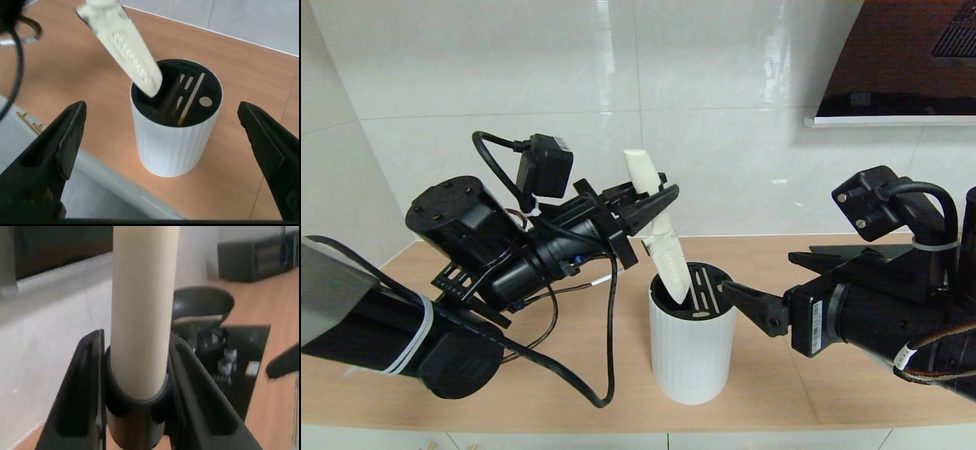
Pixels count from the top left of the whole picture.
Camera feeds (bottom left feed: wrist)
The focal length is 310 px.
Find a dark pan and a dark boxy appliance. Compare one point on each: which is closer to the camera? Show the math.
Dark pan: at (201, 302), depth ≈ 114.0 cm
Dark boxy appliance: at (260, 256), depth ≈ 149.7 cm
Compare the depths: 114.0 < 149.7
Closer to the camera: dark pan
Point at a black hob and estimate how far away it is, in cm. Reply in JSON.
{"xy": [239, 363], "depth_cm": 91.0}
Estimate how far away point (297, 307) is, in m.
1.176
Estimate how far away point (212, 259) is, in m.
1.769
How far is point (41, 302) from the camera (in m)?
0.775
